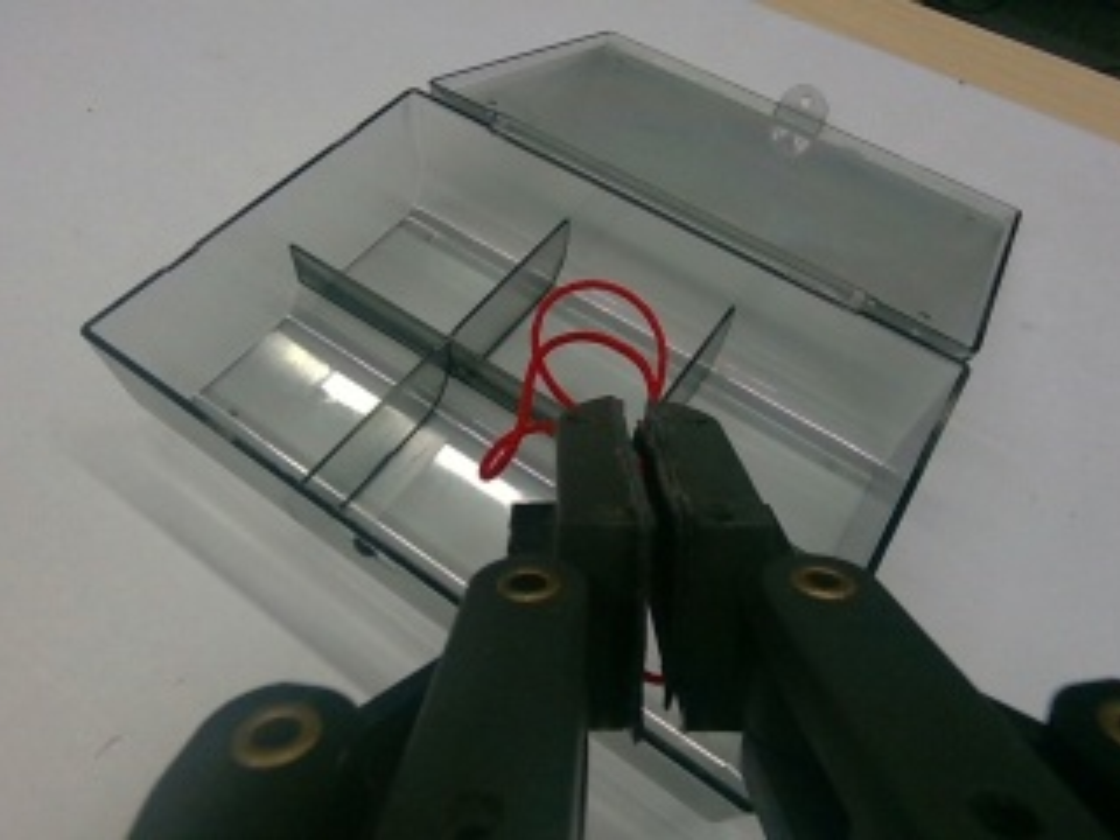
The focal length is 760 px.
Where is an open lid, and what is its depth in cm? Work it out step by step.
Pixel: (736, 166)
Opposite edges: (504, 60), (996, 288)
Size in the image = √((996 - 504)² + (288 - 60)²) = 542 px
Physical size ≈ 21.2 cm
Depth = focal length × physical size / size in the image = 760 × 21.2 / 542 = 29.7 cm
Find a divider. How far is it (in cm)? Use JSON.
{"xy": [498, 306], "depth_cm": 22.5}
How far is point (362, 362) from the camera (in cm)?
23.3
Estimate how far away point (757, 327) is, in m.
0.238
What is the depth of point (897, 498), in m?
0.177
